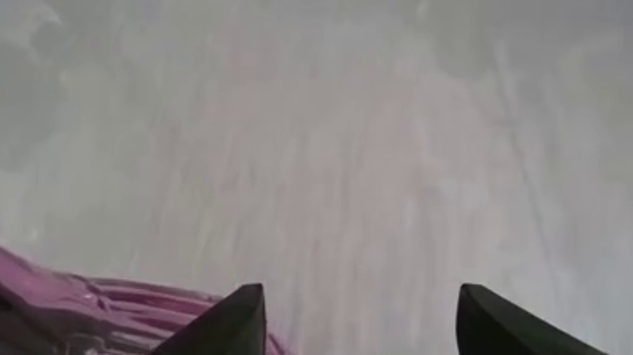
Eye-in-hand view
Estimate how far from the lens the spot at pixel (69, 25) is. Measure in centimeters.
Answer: roughly 34.0 cm
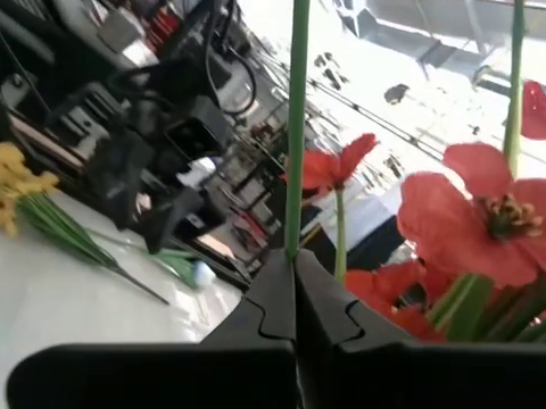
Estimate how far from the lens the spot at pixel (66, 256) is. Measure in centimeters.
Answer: roughly 41.7 cm
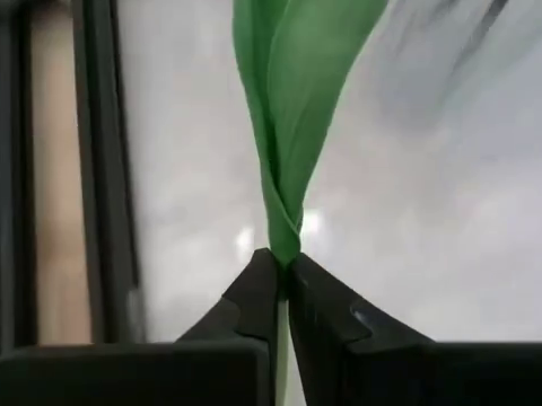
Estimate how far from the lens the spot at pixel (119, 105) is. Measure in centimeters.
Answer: roughly 20.4 cm
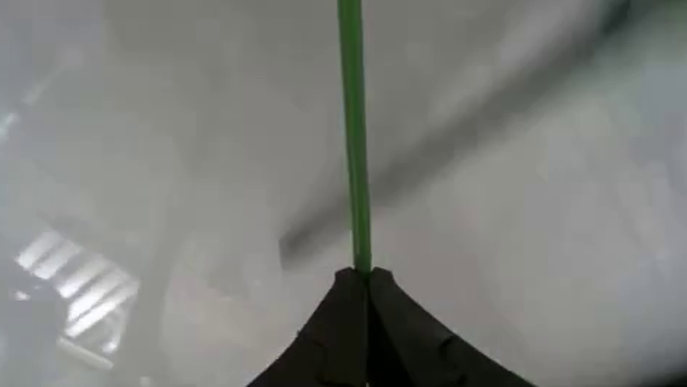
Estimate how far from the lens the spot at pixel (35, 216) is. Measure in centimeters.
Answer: roughly 13.5 cm
